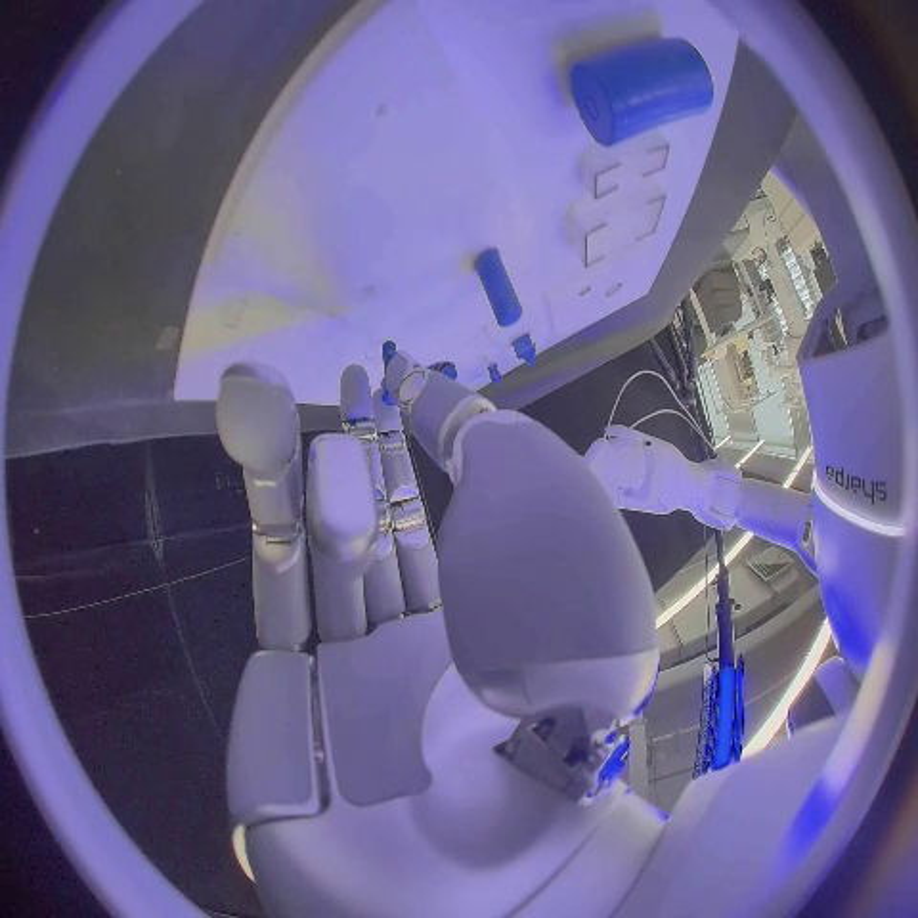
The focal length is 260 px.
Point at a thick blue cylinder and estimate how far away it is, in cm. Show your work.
Pixel: (505, 305)
Edges: (483, 250), (512, 321)
Size in the image = √((512 - 483)² + (321 - 250)²) = 77 px
True size ≈ 4.2 cm
Distance from the camera = focal length · true size / size in the image = 260 · 4.2 / 77 = 14.2 cm
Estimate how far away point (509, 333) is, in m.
0.266
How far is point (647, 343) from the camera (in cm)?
62.0
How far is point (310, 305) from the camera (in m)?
0.130
